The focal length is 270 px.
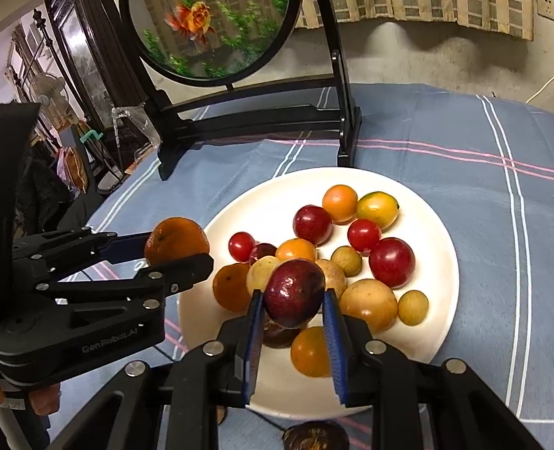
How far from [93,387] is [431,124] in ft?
1.904

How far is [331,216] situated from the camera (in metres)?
0.264

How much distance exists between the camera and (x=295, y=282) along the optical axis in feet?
0.355

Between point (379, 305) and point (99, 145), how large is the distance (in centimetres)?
196.4

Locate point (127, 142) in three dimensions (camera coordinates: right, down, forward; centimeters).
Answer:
(-92.1, -50.0, 140.3)

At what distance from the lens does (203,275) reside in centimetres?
16.2

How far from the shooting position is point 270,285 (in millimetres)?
113

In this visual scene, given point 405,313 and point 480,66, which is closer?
point 405,313

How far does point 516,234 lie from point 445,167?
12.0 cm

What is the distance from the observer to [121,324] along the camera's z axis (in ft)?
0.283

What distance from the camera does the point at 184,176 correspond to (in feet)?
1.455

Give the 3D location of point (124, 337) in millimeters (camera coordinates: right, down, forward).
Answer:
(-62, 44, 88)

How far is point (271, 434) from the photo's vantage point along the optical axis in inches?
6.56

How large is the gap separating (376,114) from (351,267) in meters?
0.288

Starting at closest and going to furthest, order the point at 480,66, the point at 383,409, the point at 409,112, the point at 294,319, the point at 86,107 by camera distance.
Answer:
the point at 383,409 → the point at 294,319 → the point at 409,112 → the point at 480,66 → the point at 86,107

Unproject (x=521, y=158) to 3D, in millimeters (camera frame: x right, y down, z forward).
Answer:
(310, -88, 228)

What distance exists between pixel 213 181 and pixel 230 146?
9.7 cm

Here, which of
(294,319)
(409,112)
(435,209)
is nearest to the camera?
(294,319)

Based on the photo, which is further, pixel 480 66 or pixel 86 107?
pixel 86 107

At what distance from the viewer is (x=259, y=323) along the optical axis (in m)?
0.101

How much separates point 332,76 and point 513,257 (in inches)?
11.71

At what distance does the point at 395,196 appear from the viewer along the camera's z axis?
0.820 ft

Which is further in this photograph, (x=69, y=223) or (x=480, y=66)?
(x=69, y=223)
